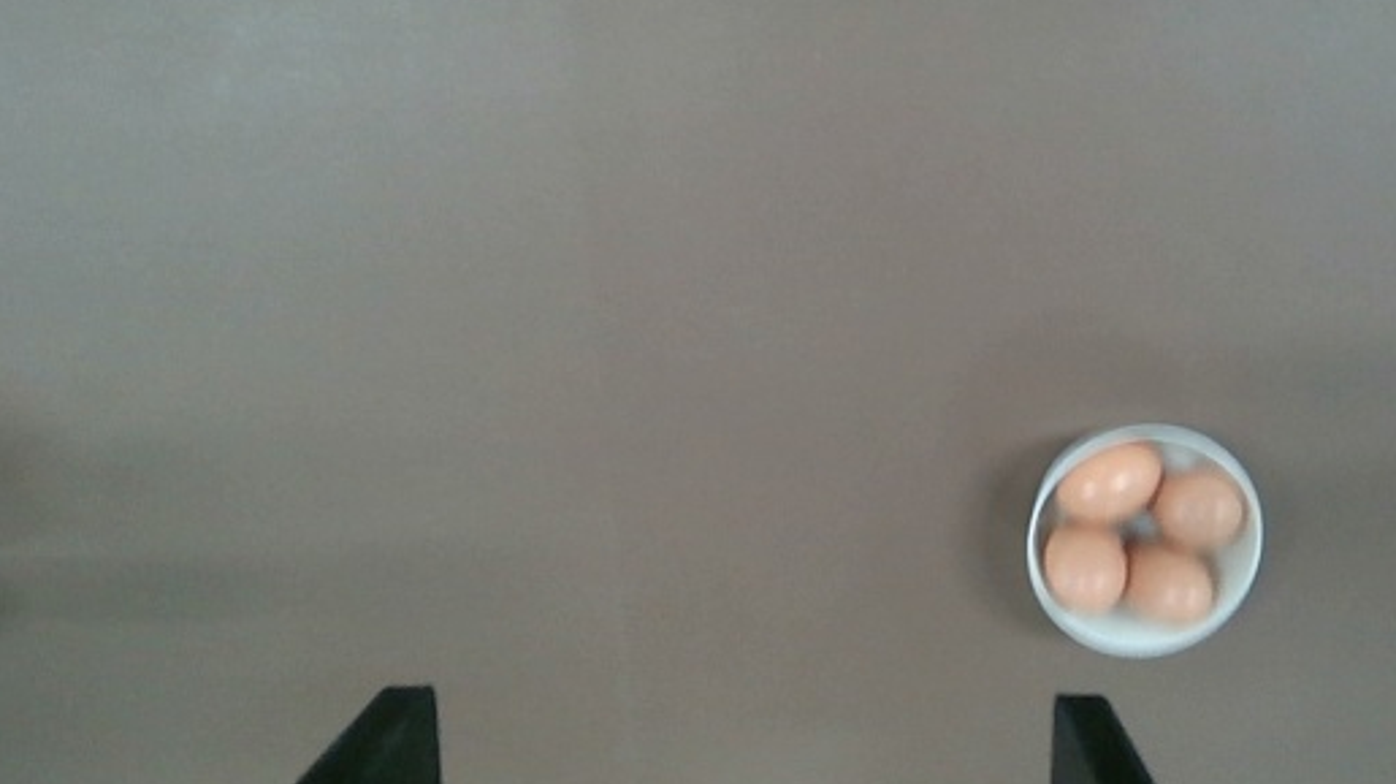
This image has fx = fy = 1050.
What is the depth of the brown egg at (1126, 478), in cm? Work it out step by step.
True size ≈ 5.6 cm
Edge pixels: (1063, 510), (1160, 461)
Size in the image = sqrt((1160 - 1063)^2 + (510 - 461)^2) = 109 px
Distance from the camera = focal length * true size / size in the image = 1050 * 5.6 / 109 = 53.9 cm
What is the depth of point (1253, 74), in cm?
53.1
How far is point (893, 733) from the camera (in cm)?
59.8
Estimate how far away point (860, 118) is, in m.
0.539
